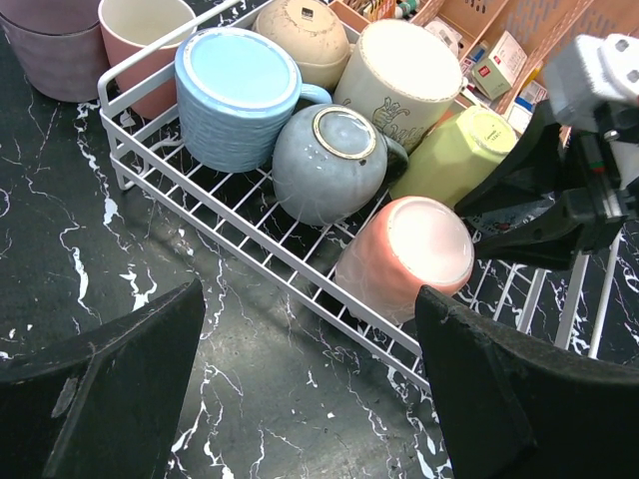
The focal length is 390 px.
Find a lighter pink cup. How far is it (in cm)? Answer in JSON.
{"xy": [415, 243], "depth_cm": 28.0}
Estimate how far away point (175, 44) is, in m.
0.330
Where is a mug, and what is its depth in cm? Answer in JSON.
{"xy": [238, 99], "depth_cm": 29.7}
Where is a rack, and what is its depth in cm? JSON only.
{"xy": [243, 197], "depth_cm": 41.3}
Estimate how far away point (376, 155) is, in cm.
31.5
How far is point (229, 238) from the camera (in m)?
0.387
